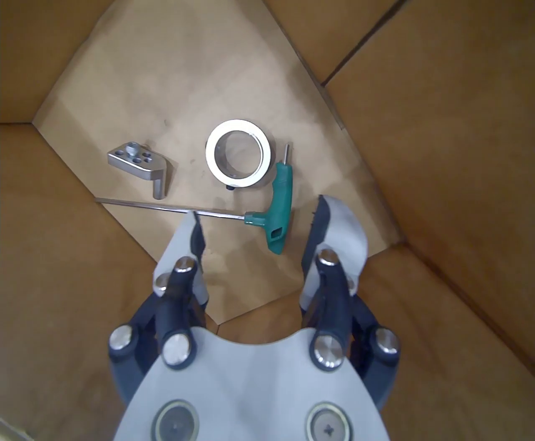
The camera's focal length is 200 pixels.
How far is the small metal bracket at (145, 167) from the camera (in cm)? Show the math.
Real size: about 4.5 cm
Endpoints: (118, 147), (165, 182)
Size in pixels = sqrt((165 - 118)^2 + (182 - 147)^2) = 59 px
Depth = focal length * real size / size in pixels = 200 * 4.5 / 59 = 15.3 cm
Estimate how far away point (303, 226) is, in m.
0.18
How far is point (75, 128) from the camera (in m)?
0.17
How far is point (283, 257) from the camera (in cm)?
19.4
